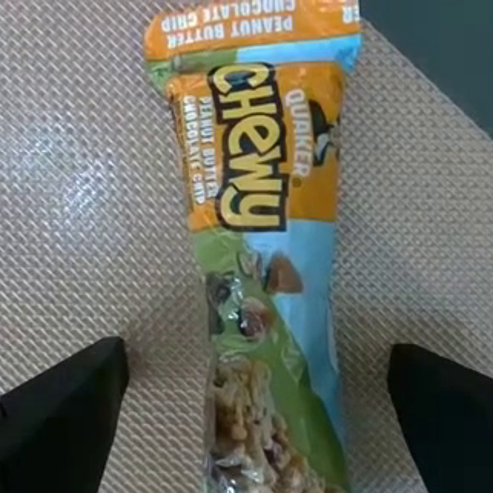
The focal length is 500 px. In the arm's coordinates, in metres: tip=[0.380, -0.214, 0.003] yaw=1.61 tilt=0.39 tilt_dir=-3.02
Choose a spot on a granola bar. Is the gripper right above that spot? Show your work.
Granola bar: at (263, 277)
Going straight down, the gripper lands at: (267, 367)
Offset right in the picture ≈ -0.001 m
Offset up in the picture ≈ 0.019 m
Picture right, in the arm's axes = (cos(yaw), sin(yaw)) = (cos(1.61), sin(1.61)) = (-0.039, 0.999)
Picture up, in the arm's axes = (-sin(yaw), cos(yaw)) = (-0.999, -0.039)
Move = offset right × picture right + offset up × picture up = -0.001 × (-0.039, 0.999) + 0.019 × (-0.999, -0.039) = (-0.019, -0.002) m
Target = tip + move = (0.380, -0.214) + (-0.019, -0.002) = (0.361, -0.216) m
Length of the move = √((-0.019)² + (-0.002)²) = 0.019 m
Lined up (within 0.02 m)? 0.019 < 0.02, so yes
